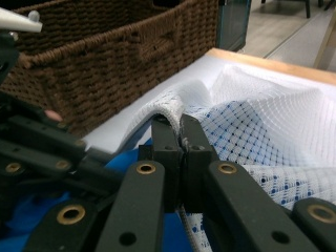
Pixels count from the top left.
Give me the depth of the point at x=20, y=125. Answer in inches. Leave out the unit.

5.2

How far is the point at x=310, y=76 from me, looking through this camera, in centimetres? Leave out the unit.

39.2

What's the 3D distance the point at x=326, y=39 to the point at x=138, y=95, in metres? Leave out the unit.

1.197

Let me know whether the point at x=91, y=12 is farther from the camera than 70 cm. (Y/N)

N.

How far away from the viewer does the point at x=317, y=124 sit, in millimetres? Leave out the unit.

272

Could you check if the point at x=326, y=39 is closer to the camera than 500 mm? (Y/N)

N.

